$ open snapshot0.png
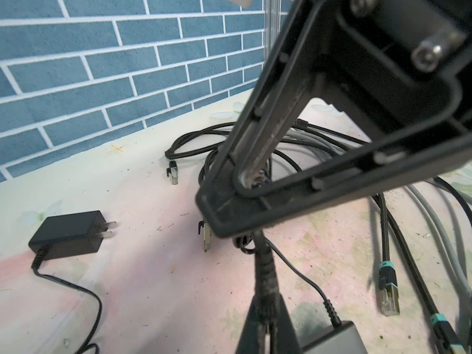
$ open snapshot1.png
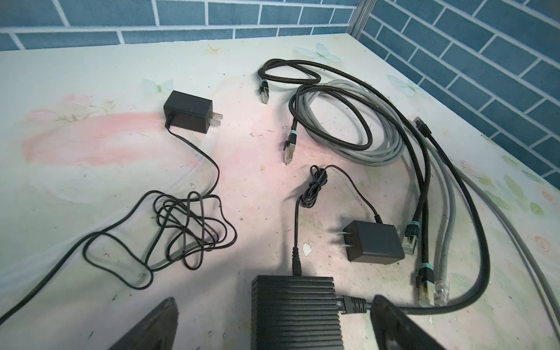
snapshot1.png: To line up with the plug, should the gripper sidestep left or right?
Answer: left
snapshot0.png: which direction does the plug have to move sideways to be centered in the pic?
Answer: left
